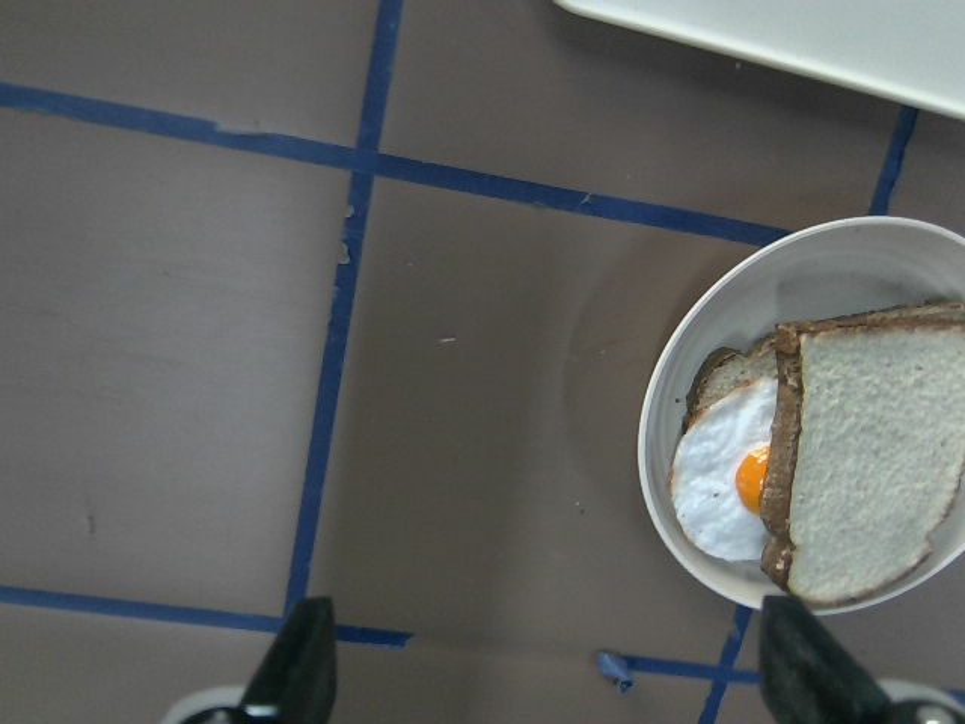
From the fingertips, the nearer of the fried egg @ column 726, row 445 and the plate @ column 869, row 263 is the fried egg.
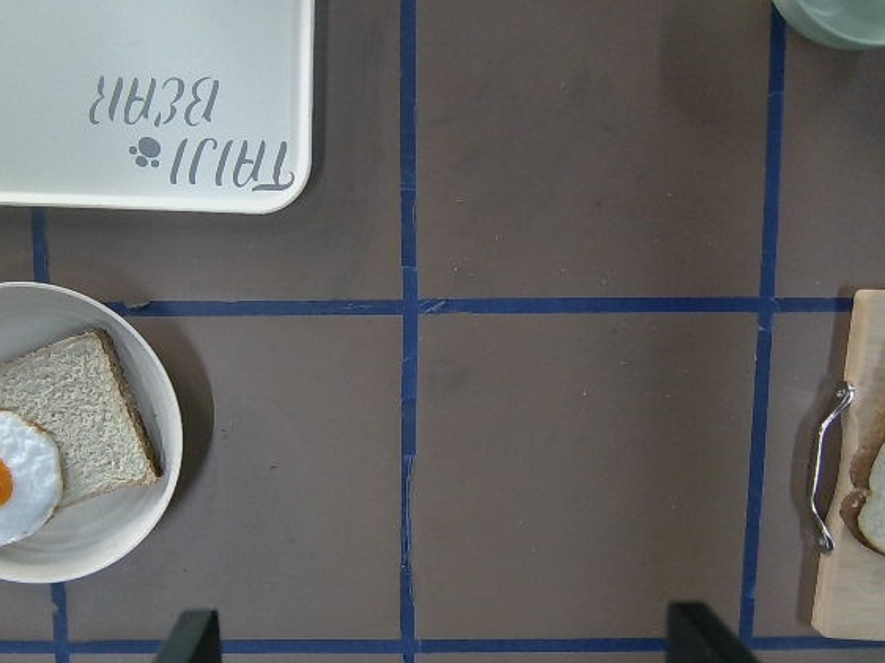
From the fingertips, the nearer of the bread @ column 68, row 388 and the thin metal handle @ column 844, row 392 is the bread.
